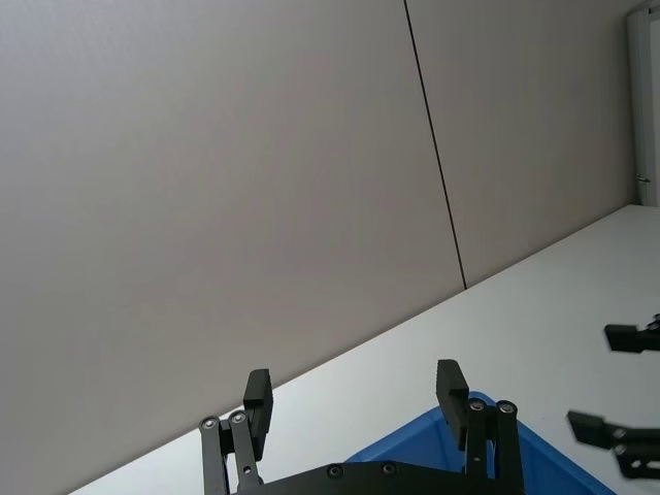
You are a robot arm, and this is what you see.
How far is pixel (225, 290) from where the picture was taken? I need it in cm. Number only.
52.6
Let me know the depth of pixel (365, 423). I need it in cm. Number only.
46.7
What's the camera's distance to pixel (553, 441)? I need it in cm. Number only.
38.1
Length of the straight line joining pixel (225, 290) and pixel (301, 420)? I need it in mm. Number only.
188
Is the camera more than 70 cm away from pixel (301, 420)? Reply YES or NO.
NO
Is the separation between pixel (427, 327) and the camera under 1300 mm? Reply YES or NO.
YES
